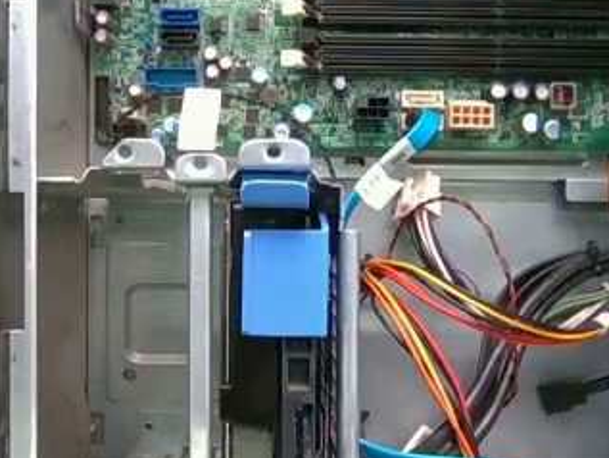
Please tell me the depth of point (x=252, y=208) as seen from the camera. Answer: 18.9 cm.
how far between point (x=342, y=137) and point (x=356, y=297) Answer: 14.2 cm.
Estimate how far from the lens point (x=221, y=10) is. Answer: 32.8 cm.
